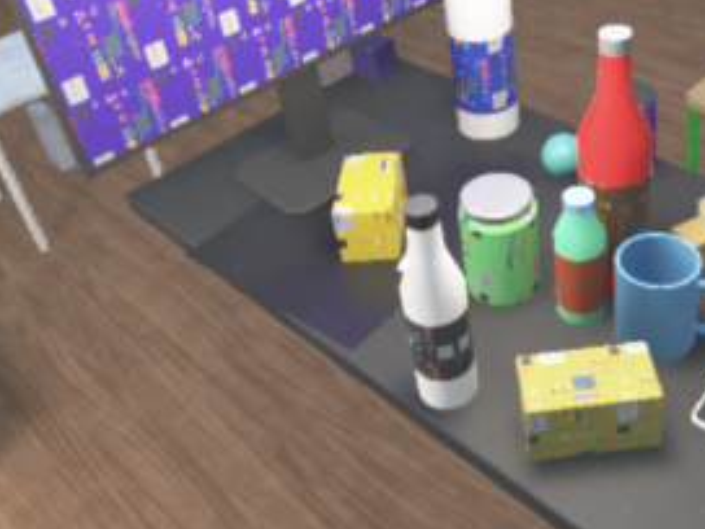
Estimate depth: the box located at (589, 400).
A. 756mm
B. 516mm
A
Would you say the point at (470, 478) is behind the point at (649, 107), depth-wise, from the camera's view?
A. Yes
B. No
A
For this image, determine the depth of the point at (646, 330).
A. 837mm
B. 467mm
A
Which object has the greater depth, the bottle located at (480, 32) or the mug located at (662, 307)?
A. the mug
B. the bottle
B
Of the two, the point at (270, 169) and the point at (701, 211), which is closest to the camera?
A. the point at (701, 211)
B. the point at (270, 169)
A
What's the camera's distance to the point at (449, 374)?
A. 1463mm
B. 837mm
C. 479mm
B
